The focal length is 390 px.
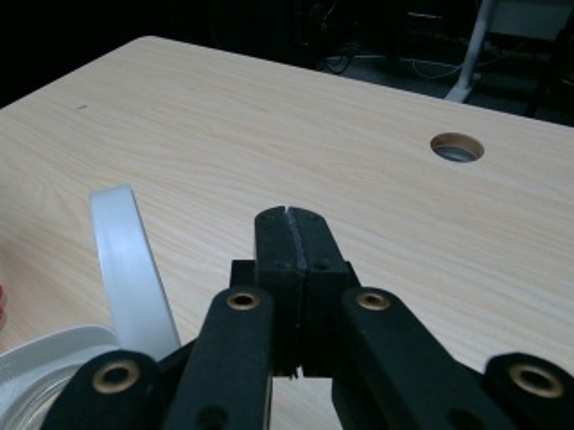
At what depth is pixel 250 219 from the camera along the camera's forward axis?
0.343 metres

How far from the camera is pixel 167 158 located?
40.9cm

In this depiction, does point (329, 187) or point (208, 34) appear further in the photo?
point (208, 34)

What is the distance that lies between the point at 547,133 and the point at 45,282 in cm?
49.0

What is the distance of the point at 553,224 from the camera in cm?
32.9

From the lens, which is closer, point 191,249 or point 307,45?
point 191,249

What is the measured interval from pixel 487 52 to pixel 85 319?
1.892m

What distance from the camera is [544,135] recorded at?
0.411 meters

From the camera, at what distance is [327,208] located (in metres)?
0.349

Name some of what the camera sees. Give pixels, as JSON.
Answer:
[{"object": "lid", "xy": [128, 269]}]

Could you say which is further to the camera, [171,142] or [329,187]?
[171,142]

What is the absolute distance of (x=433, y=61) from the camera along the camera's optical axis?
178.2 cm

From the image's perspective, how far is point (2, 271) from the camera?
31.0 cm

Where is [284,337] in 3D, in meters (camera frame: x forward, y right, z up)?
(0.084, -0.001, -0.026)

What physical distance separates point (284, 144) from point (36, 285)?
26.8 centimetres

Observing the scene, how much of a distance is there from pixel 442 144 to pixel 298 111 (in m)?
0.160

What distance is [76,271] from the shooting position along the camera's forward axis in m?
0.309

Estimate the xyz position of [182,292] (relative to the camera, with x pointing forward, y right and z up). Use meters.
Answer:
(0.292, -0.080, -0.060)
